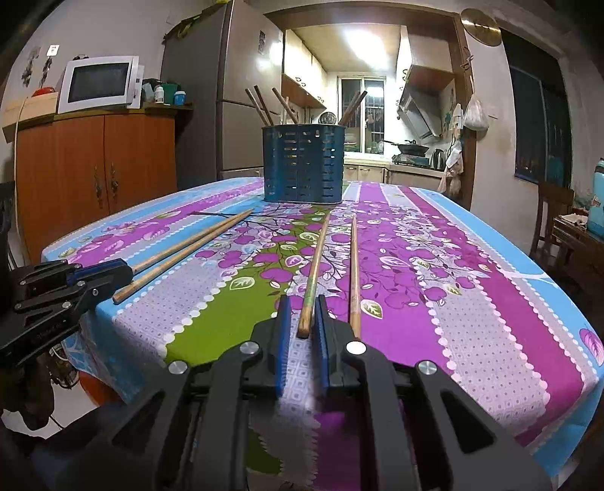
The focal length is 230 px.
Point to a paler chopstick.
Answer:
[354,268]

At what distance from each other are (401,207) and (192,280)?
1.229 feet

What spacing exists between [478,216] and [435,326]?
5.255 ft

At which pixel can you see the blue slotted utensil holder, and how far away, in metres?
(304, 162), 0.376 metres

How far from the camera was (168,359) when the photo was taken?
0.093m

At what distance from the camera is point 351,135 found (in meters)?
3.400

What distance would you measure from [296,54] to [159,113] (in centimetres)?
191.4

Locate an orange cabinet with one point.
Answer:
[94,166]

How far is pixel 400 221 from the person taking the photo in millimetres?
318

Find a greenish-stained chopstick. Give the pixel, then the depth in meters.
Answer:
[313, 276], 0.167 meters

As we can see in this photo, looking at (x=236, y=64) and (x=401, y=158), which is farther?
(x=401, y=158)

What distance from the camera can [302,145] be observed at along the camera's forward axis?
36.3cm

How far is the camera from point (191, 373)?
2.51 inches

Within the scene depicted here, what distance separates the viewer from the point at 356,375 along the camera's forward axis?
7.0 centimetres

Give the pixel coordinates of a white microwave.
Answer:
[98,83]

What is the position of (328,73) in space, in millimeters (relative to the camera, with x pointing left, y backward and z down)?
(-409, -2956, -2878)

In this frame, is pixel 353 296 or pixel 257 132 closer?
pixel 353 296

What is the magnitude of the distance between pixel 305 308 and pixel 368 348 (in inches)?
2.24

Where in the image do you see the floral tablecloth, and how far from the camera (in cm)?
(472, 302), 13.2 cm

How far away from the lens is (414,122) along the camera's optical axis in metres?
2.246

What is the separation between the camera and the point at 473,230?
29.4cm

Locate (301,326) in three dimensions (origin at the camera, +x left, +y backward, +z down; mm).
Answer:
(1, -115, 40)

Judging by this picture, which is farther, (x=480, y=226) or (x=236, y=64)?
(x=236, y=64)
